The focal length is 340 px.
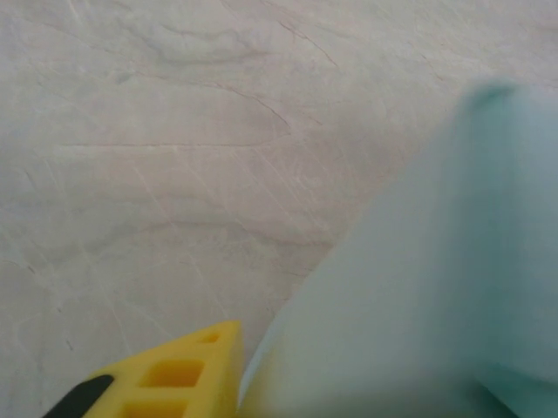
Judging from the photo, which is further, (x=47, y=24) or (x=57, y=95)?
(x=47, y=24)

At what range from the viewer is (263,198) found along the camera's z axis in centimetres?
16.5

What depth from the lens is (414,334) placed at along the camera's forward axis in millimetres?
139

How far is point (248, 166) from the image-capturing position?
0.566 feet

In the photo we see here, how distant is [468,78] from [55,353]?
0.253 m

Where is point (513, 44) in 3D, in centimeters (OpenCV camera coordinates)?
(15.3, -10.5, 21.6)

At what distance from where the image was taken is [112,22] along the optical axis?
0.217 metres

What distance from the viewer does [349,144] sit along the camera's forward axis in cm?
18.0

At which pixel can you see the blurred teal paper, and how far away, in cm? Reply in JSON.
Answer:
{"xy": [418, 287], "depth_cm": 14.6}

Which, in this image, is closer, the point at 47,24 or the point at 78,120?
the point at 78,120

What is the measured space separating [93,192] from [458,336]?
0.176 meters

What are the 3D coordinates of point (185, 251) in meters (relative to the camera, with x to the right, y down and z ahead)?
(-0.040, 0.018, 0.153)

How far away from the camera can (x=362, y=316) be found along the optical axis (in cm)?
14.2

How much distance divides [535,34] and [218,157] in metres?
0.222

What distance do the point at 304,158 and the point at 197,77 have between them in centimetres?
8.2

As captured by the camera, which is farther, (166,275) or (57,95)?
(57,95)

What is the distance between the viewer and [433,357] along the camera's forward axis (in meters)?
0.136

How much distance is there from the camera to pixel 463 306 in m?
0.144
